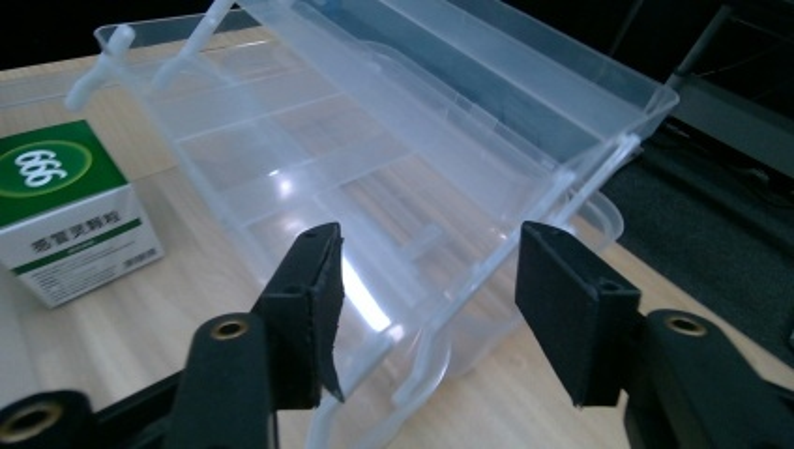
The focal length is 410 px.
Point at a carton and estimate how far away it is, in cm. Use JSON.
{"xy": [64, 204], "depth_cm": 23.7}
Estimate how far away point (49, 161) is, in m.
0.26
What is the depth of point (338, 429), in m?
0.25
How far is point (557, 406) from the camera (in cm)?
27.9
